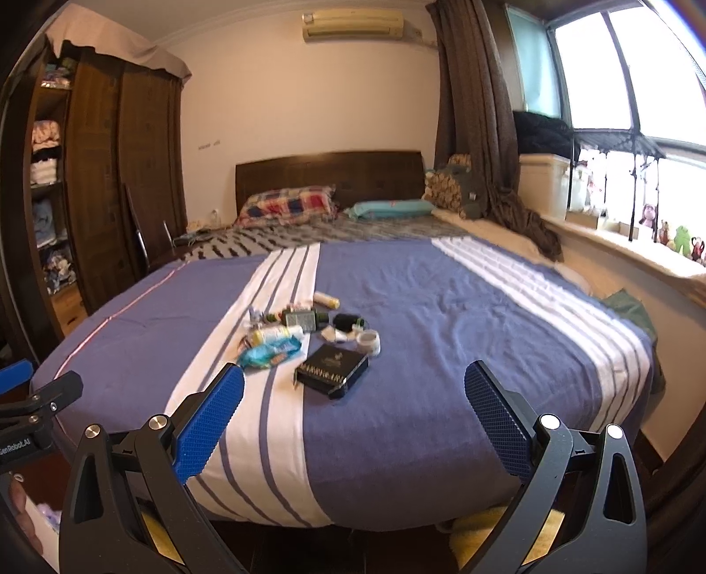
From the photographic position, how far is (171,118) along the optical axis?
63.04 inches

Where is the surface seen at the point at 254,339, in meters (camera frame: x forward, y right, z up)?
(0.408, -0.155, -0.078)

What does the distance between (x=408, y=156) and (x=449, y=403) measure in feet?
6.78

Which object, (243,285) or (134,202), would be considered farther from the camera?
(134,202)

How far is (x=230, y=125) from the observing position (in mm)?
1801

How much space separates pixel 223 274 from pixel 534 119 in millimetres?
1745

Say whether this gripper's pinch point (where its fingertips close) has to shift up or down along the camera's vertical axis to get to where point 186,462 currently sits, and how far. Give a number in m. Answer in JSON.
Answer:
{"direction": "down", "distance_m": 0.018}

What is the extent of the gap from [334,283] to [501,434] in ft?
2.04

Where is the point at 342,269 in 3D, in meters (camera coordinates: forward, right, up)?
(0.782, -0.029, 0.061)

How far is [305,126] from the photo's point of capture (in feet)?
6.11

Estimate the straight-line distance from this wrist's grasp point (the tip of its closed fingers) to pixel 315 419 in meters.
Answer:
0.20

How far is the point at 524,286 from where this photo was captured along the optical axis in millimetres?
601

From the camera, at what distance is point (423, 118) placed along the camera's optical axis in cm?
186.3

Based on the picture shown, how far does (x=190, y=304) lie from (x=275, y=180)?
5.278ft

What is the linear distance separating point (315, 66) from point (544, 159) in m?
1.86

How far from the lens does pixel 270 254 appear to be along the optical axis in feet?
3.42

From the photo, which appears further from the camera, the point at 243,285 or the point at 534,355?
the point at 243,285

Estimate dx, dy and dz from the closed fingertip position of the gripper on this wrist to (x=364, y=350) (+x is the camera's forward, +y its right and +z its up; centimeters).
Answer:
(25.6, 1.6, -5.0)

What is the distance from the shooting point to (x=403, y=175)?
1.98 m

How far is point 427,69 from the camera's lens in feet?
5.47

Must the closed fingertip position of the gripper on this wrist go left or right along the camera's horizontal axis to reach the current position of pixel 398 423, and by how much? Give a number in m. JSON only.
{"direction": "right", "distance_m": 0.051}

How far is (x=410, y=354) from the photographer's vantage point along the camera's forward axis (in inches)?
15.06

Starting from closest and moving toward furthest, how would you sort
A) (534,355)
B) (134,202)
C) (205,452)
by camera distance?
(205,452) < (534,355) < (134,202)

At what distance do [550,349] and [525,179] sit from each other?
4.276 ft

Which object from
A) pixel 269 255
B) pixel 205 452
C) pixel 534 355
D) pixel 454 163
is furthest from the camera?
pixel 454 163

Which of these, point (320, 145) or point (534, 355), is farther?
point (320, 145)

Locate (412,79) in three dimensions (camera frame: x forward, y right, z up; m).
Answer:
(1.720, 0.498, 1.753)
